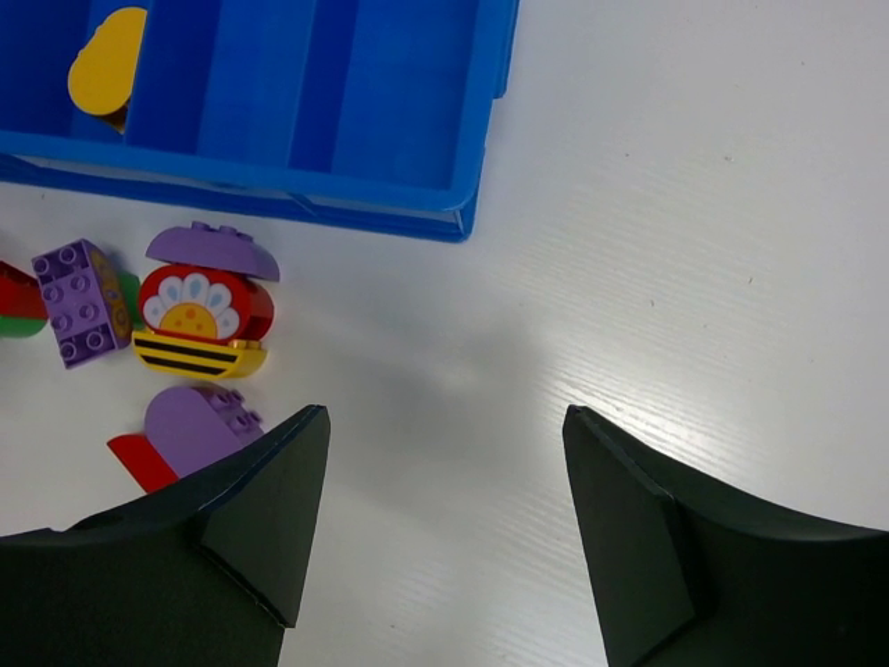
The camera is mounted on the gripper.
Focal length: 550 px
If the image is covered over from the bottom upward, is the purple brick seen at (81, 299) hidden before the purple dome?

no

Relative to the purple dome, which way, left or right in the camera view, is the gripper's sideways misalignment?

right

Would turning the camera left reduce the error in centring the purple dome?

yes

After turning the picture upside down, would the purple brick seen at (81, 299) end up nearer the top edge than the purple dome?

no

